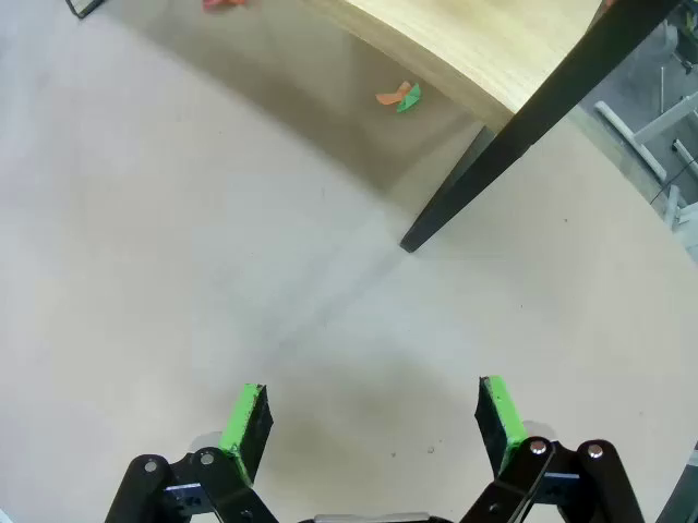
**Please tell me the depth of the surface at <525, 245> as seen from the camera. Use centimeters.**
26.0

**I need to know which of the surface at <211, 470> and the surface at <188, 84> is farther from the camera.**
surface at <188, 84>

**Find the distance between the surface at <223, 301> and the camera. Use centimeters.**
25.8

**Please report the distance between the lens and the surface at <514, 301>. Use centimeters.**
25.5

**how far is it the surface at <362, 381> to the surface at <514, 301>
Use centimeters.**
11.7

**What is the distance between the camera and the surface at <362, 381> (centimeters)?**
24.9

